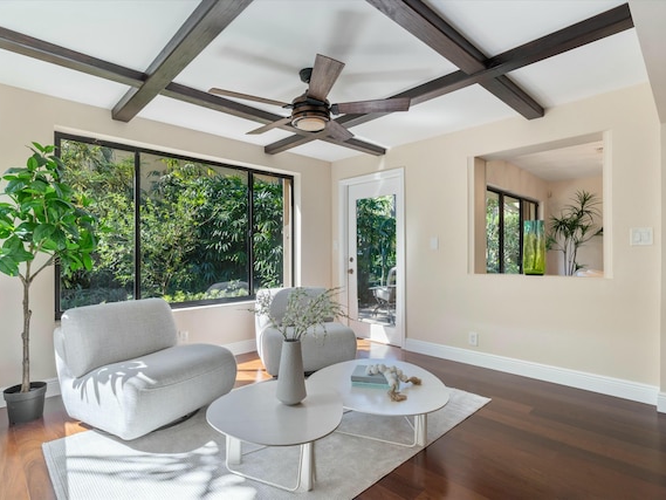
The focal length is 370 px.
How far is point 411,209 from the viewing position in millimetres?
4385

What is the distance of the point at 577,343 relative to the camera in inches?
125

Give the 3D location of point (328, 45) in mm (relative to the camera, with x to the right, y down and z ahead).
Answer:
(-30, -1292, 2305)

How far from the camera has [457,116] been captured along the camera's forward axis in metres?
3.52

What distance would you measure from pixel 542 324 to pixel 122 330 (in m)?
3.54

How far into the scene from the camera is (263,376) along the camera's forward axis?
136 inches

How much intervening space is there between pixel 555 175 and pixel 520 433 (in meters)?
4.97

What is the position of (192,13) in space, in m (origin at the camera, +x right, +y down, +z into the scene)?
(-0.78, -1.31, 2.02)

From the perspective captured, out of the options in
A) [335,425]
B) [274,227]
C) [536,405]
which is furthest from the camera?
[274,227]

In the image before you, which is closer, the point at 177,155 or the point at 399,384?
the point at 399,384

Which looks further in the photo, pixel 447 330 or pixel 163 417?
pixel 447 330

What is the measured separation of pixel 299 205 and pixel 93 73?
8.96ft

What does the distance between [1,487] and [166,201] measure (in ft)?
8.64

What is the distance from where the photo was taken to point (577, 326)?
3.18m

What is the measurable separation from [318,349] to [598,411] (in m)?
2.17

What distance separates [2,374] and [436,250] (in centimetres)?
405

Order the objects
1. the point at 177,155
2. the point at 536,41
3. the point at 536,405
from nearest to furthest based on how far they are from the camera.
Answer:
the point at 536,41 → the point at 536,405 → the point at 177,155

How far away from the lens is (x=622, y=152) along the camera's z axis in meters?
2.94

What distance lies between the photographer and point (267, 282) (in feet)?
15.4

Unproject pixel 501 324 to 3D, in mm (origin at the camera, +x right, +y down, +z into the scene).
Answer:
(1677, 746, 3636)

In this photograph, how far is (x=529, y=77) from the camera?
275 centimetres

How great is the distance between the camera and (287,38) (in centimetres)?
224

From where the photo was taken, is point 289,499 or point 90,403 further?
point 90,403
